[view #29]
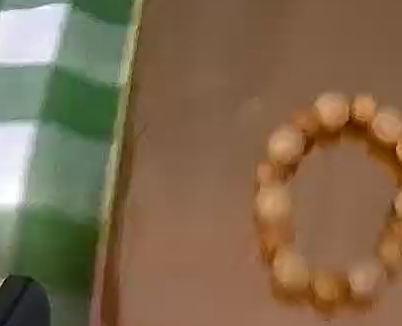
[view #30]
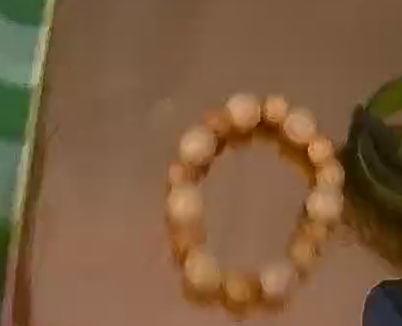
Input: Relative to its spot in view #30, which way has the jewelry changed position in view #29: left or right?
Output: right
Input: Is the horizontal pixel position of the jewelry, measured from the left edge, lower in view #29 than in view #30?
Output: no
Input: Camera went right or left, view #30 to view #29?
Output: left
